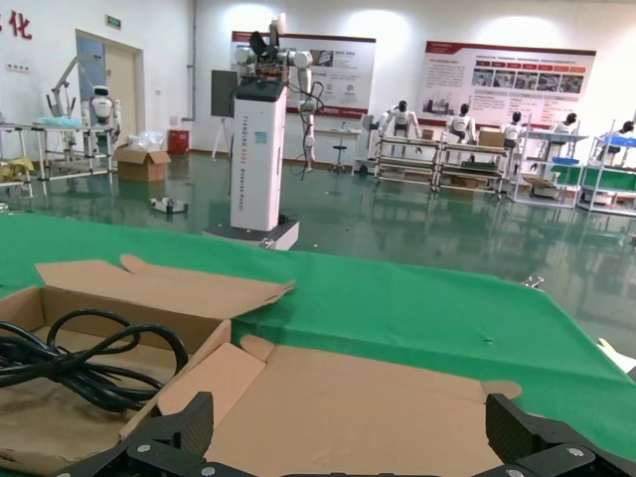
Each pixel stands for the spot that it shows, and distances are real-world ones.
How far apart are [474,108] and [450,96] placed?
1.381 feet

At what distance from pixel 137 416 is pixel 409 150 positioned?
6.19 m

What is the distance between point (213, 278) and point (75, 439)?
35.8 cm

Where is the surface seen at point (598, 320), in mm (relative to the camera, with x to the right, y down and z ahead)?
(1746, 500, 2414)

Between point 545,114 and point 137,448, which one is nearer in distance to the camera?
point 137,448

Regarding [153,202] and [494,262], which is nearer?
[494,262]

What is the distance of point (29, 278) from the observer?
59.2 centimetres

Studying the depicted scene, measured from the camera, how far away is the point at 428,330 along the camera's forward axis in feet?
1.78

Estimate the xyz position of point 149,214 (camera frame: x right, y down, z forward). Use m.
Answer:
(-1.696, -0.266, 3.858)

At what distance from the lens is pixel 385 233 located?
382.6cm

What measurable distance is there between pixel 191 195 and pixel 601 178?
528.2cm

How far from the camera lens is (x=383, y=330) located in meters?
0.53

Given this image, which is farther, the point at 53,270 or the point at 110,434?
the point at 53,270

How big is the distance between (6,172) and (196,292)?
4713mm

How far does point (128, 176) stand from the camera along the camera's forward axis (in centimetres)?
526.3

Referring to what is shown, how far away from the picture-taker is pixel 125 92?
606.5 cm

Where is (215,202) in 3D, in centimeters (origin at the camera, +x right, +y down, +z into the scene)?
(-120.8, -44.4, 448.0)

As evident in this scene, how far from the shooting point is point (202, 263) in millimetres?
722

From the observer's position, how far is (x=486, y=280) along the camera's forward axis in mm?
730

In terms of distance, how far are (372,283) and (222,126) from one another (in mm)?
6796

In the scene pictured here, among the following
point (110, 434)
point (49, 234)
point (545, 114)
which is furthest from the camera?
point (545, 114)

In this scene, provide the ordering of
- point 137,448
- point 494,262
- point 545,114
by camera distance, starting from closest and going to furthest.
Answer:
point 137,448 < point 494,262 < point 545,114

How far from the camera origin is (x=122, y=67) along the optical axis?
5.94 metres
